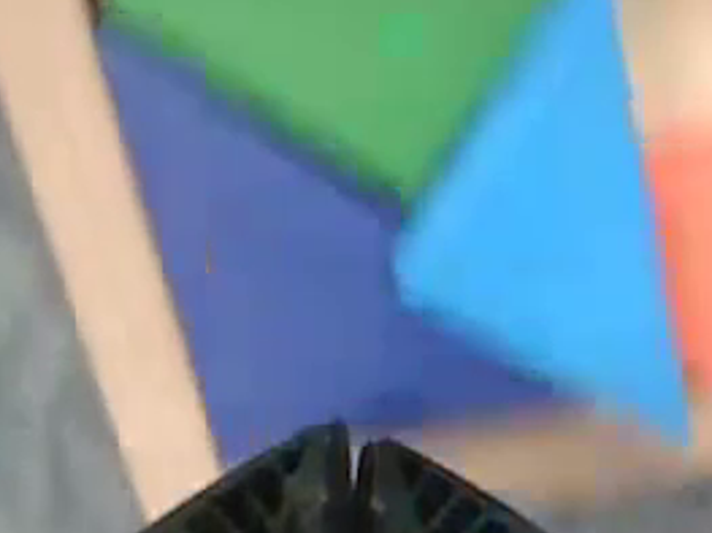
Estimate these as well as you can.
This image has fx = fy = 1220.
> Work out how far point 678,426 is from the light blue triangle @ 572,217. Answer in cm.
roughly 2.5 centimetres
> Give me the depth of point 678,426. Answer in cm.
It's roughly 12.2 centimetres from the lens.
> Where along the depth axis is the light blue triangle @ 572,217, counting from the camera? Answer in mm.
Somewhere near 115 millimetres.
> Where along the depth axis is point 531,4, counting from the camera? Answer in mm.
Depth: 112 millimetres.
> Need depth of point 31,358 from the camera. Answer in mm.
Close to 138 millimetres.
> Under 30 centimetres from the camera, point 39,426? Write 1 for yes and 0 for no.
1
